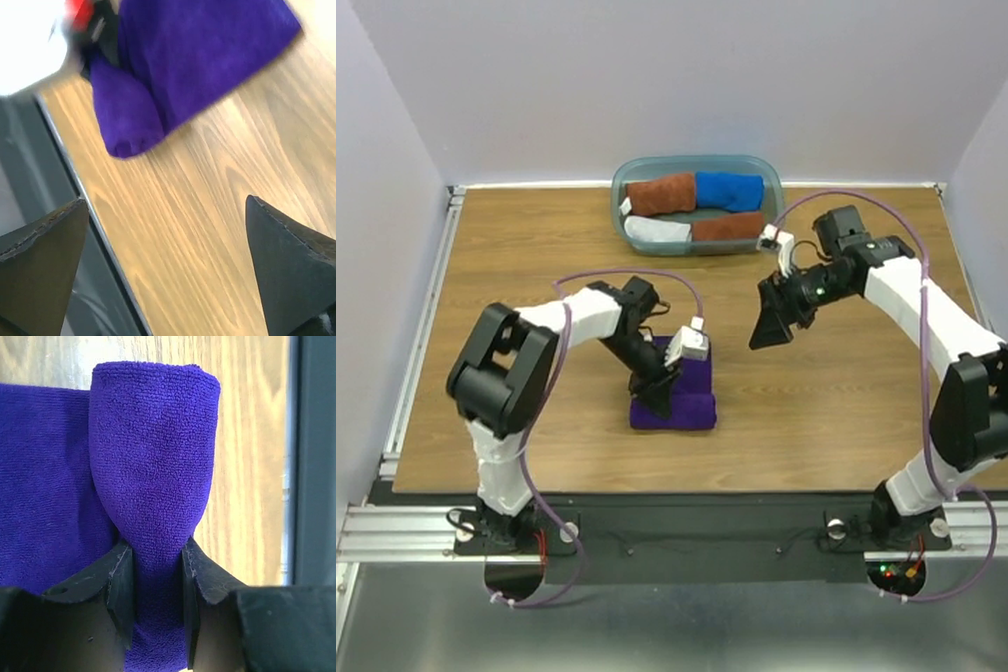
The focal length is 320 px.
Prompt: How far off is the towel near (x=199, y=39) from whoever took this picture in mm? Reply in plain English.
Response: The towel near (x=199, y=39) appears at a camera distance of 286 millimetres.

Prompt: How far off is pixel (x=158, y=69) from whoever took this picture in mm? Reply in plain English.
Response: Pixel (x=158, y=69) appears at a camera distance of 311 millimetres.

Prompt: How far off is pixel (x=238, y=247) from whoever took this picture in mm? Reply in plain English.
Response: Pixel (x=238, y=247) appears at a camera distance of 295 millimetres.

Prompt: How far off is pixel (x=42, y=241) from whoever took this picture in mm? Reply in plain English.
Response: Pixel (x=42, y=241) appears at a camera distance of 100 millimetres.

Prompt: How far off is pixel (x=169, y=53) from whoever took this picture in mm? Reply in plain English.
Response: Pixel (x=169, y=53) appears at a camera distance of 303 millimetres.

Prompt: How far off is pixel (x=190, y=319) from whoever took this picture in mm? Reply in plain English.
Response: Pixel (x=190, y=319) appears at a camera distance of 337 millimetres.

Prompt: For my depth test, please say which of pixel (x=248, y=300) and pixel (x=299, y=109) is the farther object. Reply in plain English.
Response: Of pixel (x=248, y=300) and pixel (x=299, y=109), the more distant from the viewpoint is pixel (x=248, y=300).

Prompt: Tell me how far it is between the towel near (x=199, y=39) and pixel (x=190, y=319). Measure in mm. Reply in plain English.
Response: distance from the towel near (x=199, y=39) to pixel (x=190, y=319) is roughly 285 millimetres

